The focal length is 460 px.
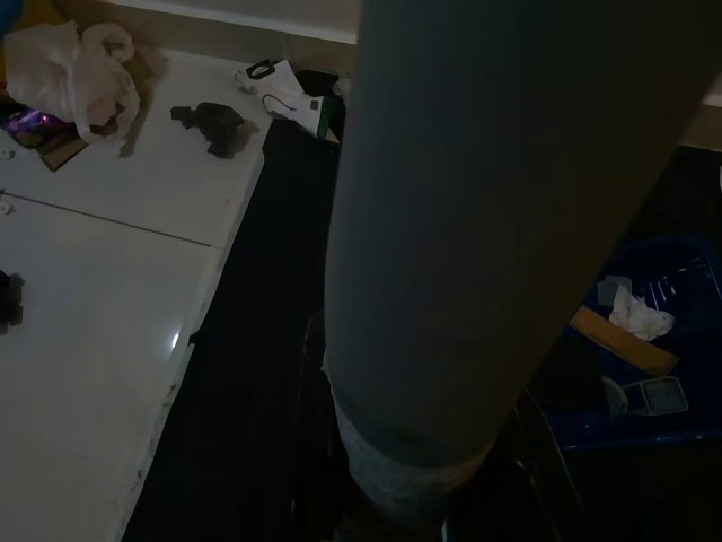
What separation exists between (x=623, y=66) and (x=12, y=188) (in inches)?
40.63

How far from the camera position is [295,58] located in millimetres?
757

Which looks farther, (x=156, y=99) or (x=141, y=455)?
(x=156, y=99)

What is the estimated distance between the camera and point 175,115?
2.536 feet

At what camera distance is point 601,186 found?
1.86 inches

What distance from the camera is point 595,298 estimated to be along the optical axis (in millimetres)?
641

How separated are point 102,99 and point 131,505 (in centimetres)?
64.2

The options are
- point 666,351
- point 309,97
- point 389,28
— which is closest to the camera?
point 389,28

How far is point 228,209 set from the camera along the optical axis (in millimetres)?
747

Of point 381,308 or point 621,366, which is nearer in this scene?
point 381,308

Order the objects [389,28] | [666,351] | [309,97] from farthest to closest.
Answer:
[309,97]
[666,351]
[389,28]

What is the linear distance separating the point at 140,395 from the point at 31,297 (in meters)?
0.286

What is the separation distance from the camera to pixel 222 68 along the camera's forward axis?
0.809 meters

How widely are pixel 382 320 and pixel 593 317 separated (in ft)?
2.094

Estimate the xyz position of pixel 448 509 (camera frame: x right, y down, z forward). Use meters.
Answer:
(0.012, 0.036, 0.068)

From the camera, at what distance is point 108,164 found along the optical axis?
2.630 feet

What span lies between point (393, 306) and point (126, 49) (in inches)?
36.82

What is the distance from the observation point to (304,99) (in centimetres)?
72.2

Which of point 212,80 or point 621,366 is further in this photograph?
point 212,80

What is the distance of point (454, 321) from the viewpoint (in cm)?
5.8

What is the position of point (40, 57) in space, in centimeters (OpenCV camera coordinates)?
(-51.8, -33.6, 71.5)

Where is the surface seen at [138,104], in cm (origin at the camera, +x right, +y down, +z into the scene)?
(-40.3, -29.1, 79.8)

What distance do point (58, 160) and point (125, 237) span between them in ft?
0.671
